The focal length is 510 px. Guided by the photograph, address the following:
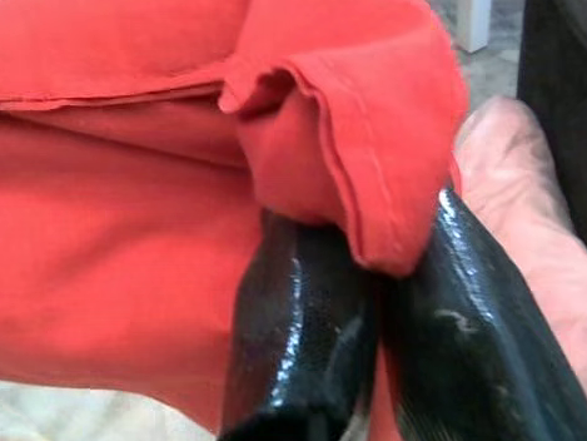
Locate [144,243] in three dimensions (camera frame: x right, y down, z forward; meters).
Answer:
(-0.030, 0.004, 0.101)

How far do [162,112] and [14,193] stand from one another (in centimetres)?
3.9

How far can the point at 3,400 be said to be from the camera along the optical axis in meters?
0.893

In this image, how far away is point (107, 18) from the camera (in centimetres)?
9.0

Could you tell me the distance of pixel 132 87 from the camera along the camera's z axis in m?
0.091

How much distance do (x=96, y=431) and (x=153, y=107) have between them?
0.858 meters

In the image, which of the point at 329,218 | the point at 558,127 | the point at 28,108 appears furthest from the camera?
the point at 558,127

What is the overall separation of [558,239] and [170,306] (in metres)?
0.486

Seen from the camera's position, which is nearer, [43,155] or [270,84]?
[270,84]

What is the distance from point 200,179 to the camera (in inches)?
3.98

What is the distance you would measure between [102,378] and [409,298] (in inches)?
2.85

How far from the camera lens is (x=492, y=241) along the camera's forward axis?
6.6 centimetres

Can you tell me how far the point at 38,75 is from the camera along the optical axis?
93 millimetres

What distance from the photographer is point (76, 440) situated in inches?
32.23

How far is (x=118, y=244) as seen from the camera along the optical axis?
0.102m

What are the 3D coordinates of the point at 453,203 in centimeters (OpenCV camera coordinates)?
(2.2, -0.2, 6.9)

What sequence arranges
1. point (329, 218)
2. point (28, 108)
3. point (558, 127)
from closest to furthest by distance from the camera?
1. point (329, 218)
2. point (28, 108)
3. point (558, 127)

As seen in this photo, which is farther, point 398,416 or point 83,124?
point 83,124

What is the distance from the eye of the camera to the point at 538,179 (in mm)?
530

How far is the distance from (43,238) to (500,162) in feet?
1.718

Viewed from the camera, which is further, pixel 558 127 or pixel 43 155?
pixel 558 127

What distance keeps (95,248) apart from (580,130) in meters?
0.473

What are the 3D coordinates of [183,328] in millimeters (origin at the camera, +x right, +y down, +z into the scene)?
(-20, 20, 94)
